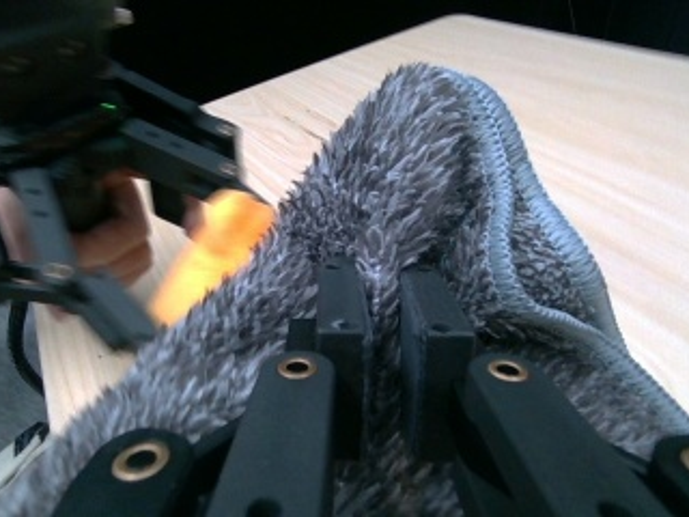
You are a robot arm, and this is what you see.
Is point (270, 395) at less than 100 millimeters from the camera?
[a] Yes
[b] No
a
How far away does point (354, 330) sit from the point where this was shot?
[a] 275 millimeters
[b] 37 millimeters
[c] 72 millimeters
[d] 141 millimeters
c
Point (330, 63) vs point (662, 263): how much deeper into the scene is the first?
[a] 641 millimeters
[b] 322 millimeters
b
